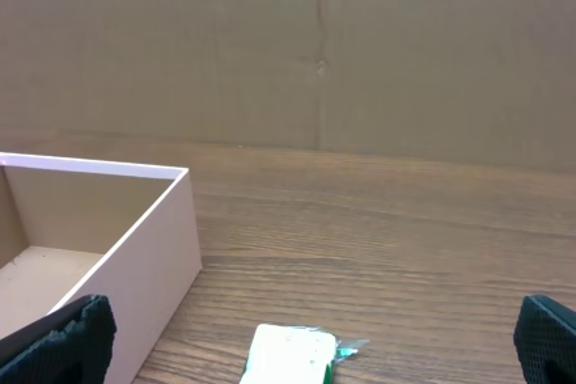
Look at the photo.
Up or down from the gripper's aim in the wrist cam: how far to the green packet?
16.0cm down
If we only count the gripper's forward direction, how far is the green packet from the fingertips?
13.1cm
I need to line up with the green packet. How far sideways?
0.9cm to the left
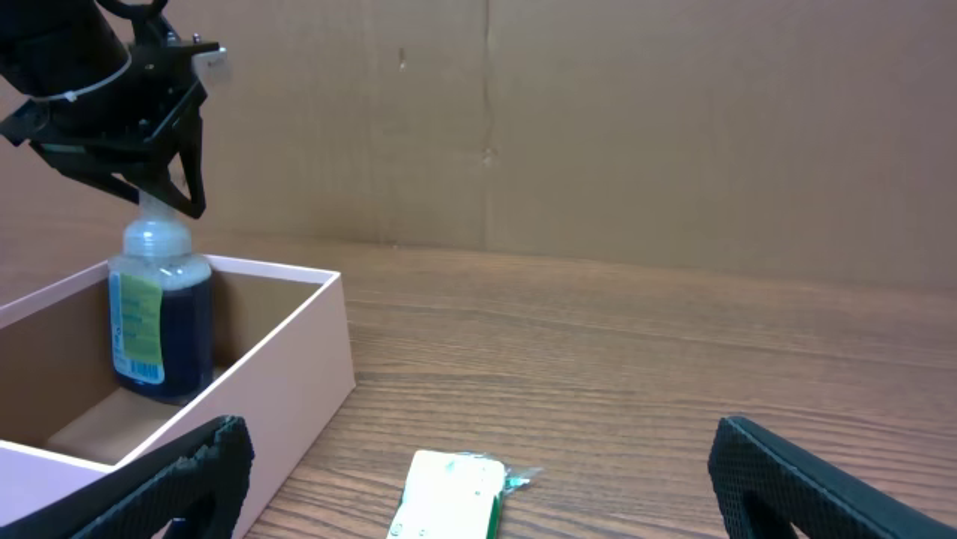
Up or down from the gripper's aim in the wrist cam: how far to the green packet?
15.9cm down
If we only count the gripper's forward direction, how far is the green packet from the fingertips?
13.1cm
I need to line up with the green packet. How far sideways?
0.9cm to the left
